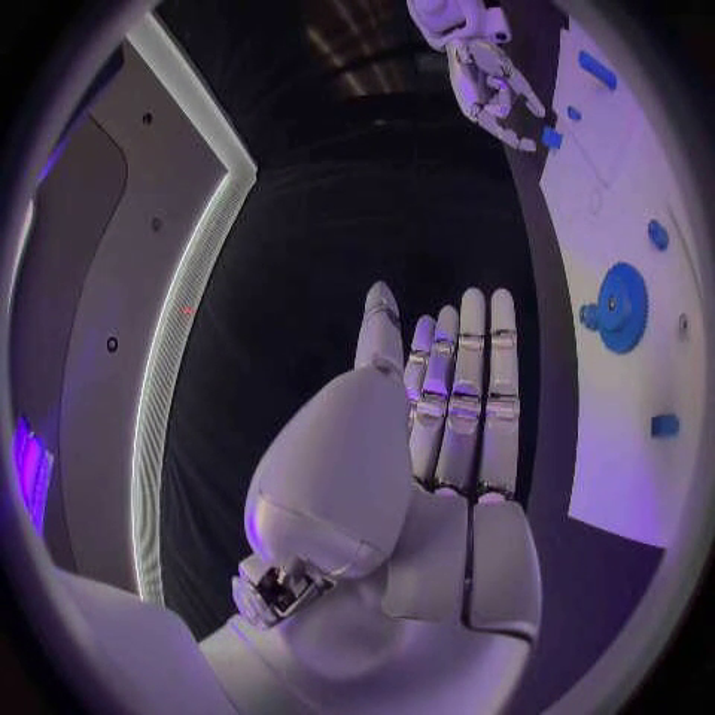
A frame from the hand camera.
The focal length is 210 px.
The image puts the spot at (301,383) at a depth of 60.9 centimetres.
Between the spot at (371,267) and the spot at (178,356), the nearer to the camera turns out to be the spot at (371,267).
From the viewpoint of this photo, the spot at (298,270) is 73.8 centimetres away.
